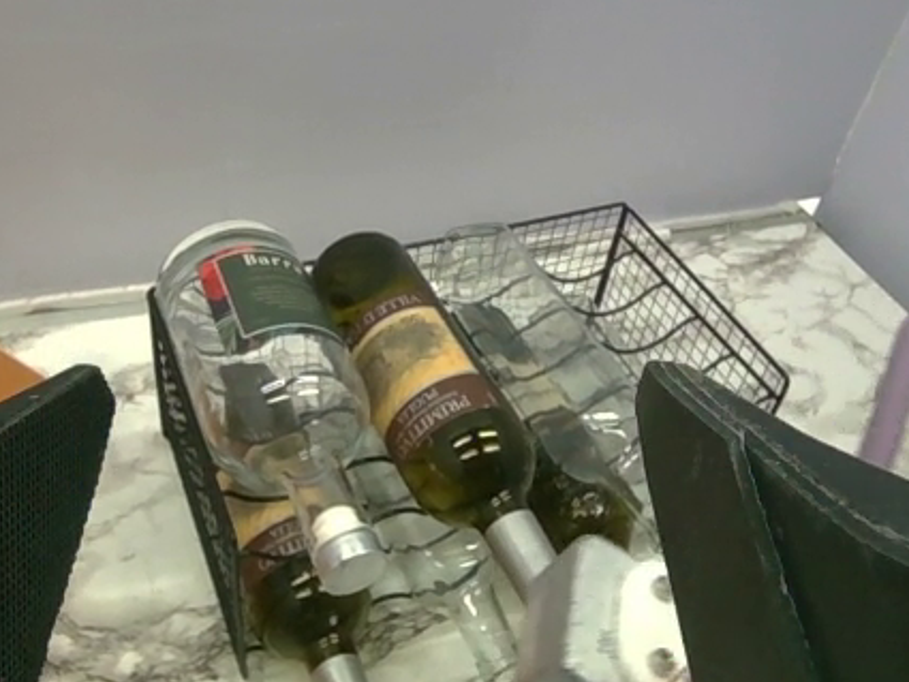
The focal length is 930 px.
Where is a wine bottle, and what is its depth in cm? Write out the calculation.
Pixel: (304, 618)
Opposite edges: (258, 638), (365, 618)
Apparent size = √((365 − 258)² + (638 − 618)²) = 109 px
Real size ≈ 6.1 cm
Distance = focal length × real size ÷ apparent size = 930 × 6.1 ÷ 109 = 52.0 cm
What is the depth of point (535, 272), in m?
0.680
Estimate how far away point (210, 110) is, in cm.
71.8
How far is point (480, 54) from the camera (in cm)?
77.0
